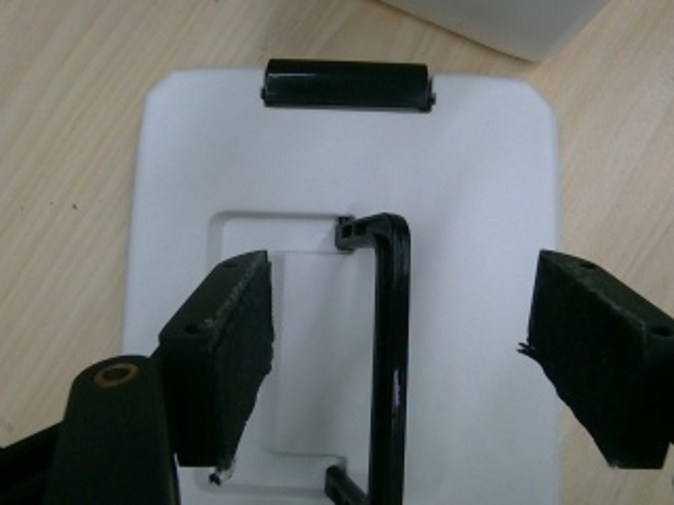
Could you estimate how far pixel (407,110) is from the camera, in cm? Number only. 18.8
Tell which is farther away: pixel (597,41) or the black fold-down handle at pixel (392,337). pixel (597,41)
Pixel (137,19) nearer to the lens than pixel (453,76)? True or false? false
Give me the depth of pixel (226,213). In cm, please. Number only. 19.0
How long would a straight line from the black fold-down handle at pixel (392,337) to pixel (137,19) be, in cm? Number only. 19.9
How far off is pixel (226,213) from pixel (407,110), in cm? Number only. 8.6
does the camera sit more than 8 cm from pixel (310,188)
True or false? true
